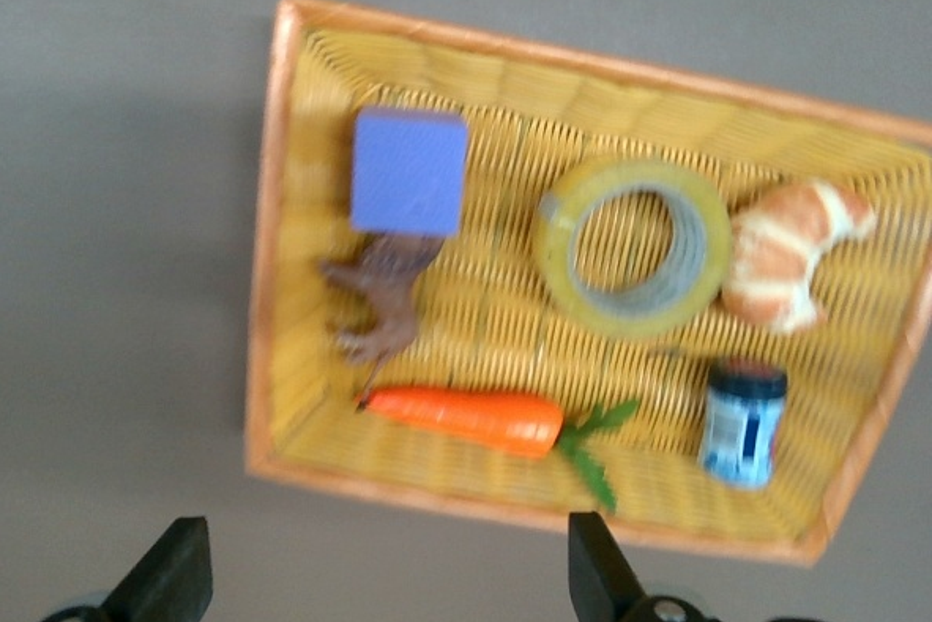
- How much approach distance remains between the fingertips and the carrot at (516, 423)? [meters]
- Around 0.242 meters forward.
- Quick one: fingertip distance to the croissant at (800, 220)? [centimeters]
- approx 32.0 centimeters
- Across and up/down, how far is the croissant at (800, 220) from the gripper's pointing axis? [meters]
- The gripper should go 0.232 meters to the right and 0.084 meters up.
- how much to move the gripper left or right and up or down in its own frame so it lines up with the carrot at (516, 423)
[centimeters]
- To center the carrot at (516, 423) on the tool axis, the gripper moves 7.1 centimeters to the right and 5.1 centimeters down.
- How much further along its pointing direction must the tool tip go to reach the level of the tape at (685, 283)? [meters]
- Around 0.209 meters to go.
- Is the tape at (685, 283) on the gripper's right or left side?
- It's right for the tape at (685, 283).
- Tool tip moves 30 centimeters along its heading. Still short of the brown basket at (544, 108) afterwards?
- no
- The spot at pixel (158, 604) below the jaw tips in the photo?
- Yes.
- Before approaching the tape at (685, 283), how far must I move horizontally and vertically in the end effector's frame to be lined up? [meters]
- In gripper coordinates, pointing the fingers straight at the tape at (685, 283) calls for a shift of 0.166 meters to the right and 0.046 meters up.
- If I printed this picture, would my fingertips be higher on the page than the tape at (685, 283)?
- No.
